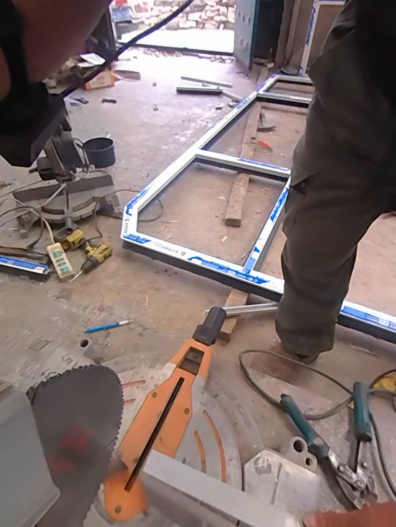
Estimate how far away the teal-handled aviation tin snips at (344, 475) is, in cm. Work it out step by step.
Edges: (285, 394), (370, 502)
True size parallel to the image plane: about 22.9 cm
Size in the image = sqrt((370 - 285)^2 + (502 - 394)^2) = 137 px
Focal length: about 290 px
Distance from the camera = focal length * true size / size in the image = 290 * 22.9 / 137 = 48.5 cm
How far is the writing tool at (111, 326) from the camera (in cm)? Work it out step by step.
Edges: (84, 332), (132, 321)
True size parallel to the image plane: about 11.1 cm
Size in the image = sqrt((132 - 84)^2 + (332 - 321)^2) = 49 px
Distance from the camera = focal length * true size / size in the image = 290 * 11.1 / 49 = 65.7 cm
